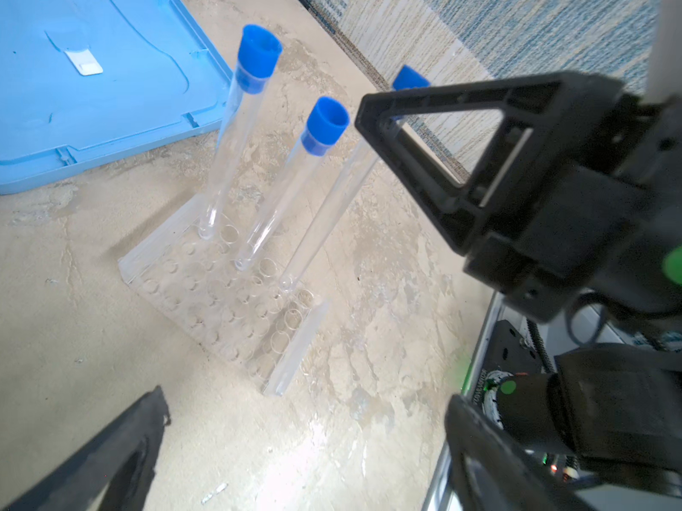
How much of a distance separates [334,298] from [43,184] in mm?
246

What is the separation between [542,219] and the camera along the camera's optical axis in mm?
93

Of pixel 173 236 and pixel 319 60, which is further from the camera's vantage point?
pixel 319 60

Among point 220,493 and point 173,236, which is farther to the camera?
point 173,236

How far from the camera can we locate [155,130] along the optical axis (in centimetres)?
23.6

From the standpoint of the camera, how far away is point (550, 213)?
9.2 centimetres

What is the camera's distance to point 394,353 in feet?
0.963

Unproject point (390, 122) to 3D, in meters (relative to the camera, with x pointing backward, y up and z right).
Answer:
(-0.140, 0.060, 0.023)

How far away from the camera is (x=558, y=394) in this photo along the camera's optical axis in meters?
0.255

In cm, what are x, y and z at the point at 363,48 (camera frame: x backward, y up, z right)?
(-50.0, 33.9, 3.7)

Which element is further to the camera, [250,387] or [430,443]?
[430,443]

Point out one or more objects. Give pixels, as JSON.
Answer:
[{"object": "clear plastic rack", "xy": [222, 310]}]

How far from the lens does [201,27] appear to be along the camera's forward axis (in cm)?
31.6

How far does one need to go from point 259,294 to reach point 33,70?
25.1 centimetres

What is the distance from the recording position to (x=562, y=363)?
253 mm

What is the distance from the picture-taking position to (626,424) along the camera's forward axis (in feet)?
0.708

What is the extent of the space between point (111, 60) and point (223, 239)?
0.192 m

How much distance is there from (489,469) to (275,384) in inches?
6.77
